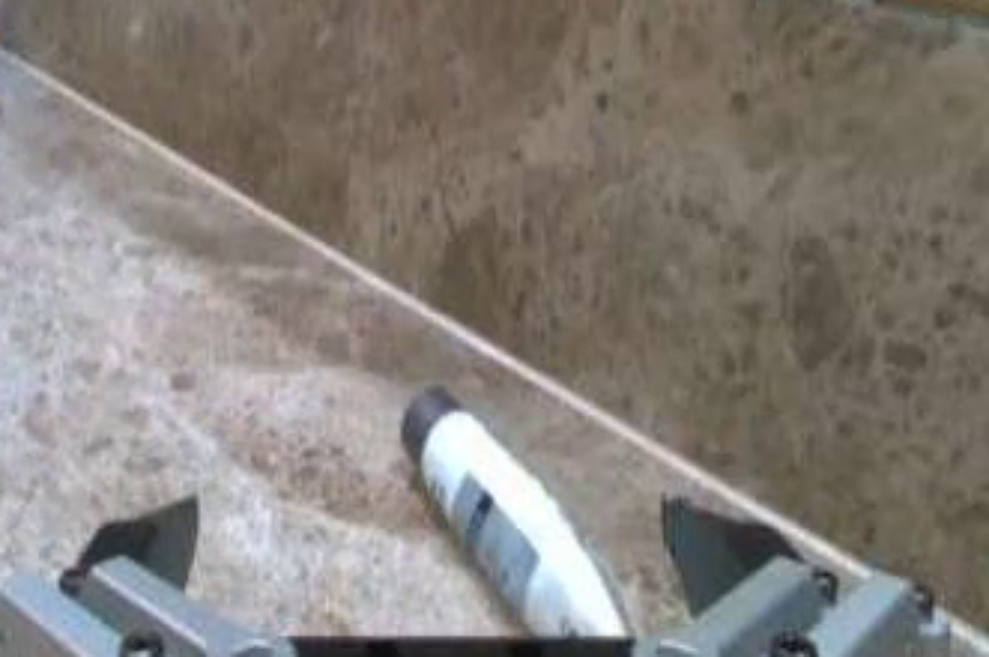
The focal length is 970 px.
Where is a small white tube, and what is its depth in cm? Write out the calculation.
Position in the image: (509, 524)
Opposite edges: (473, 554), (549, 495)
Size in the image = sqrt((549 - 473)^2 + (554 - 495)^2) = 96 px
Actual size ≈ 2.6 cm
Distance = focal length * actual size / size in the image = 970 * 2.6 / 96 = 26.3 cm
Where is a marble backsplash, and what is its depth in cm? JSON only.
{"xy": [966, 291], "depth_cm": 25.2}
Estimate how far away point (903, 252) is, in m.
0.262
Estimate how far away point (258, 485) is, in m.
0.310
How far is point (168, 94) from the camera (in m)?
0.499
